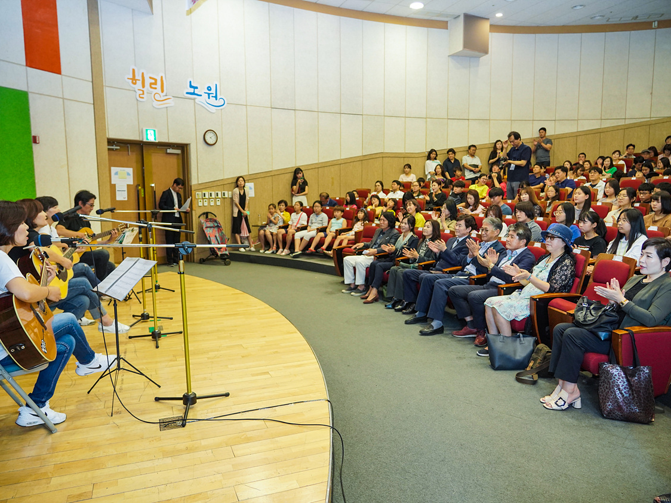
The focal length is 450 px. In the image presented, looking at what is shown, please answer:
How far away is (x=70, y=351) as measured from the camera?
235 centimetres

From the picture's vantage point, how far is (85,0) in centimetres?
633

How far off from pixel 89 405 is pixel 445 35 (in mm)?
10010

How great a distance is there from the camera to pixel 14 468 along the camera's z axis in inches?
74.2

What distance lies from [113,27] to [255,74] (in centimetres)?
242

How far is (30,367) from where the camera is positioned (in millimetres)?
2073

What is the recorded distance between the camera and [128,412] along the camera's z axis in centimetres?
239

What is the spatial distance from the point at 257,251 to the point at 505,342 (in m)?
5.67

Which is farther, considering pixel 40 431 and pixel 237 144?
pixel 237 144

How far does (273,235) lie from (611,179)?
519 cm

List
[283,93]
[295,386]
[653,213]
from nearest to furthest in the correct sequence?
[295,386], [653,213], [283,93]

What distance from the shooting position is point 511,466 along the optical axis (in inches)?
83.3

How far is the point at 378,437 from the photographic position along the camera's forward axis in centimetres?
237

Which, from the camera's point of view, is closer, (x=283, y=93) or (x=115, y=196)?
(x=115, y=196)

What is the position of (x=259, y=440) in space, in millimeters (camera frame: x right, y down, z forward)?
(-360, 894, 2135)

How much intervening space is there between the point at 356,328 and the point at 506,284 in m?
1.37

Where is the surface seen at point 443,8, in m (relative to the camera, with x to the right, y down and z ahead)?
(2.17, -4.88, 9.12)

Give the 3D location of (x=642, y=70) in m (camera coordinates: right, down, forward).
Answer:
(6.78, -4.00, 10.13)

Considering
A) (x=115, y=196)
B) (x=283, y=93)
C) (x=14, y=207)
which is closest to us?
(x=14, y=207)

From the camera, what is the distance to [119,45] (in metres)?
6.80

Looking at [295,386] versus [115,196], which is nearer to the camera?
[295,386]

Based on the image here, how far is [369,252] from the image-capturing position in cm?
542

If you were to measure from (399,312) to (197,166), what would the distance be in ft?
15.8
